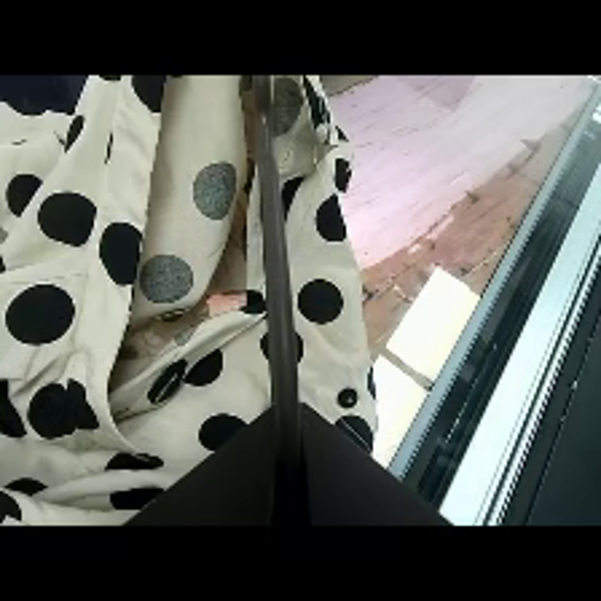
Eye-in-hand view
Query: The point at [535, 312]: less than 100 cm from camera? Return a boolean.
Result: True
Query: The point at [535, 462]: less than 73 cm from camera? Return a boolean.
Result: True
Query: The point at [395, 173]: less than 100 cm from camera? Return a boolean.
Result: True
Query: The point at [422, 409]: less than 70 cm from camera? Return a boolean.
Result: True
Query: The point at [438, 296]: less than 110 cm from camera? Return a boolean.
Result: True
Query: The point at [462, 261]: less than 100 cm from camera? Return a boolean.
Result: True
